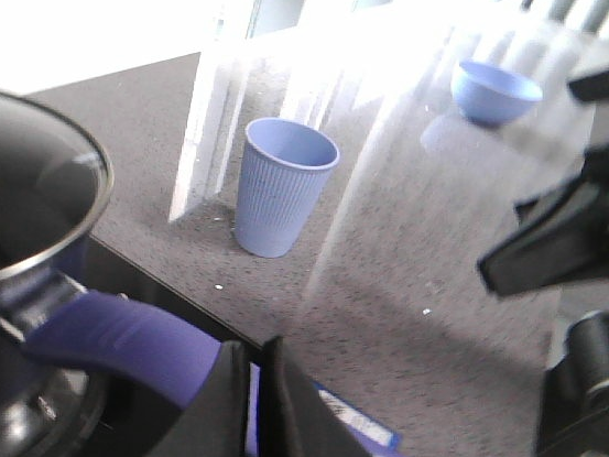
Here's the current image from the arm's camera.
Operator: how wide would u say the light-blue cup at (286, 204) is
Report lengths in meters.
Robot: roughly 0.072 m
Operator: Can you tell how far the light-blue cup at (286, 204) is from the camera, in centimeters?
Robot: roughly 45.9 cm
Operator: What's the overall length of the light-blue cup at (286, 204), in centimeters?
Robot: roughly 12.4 cm
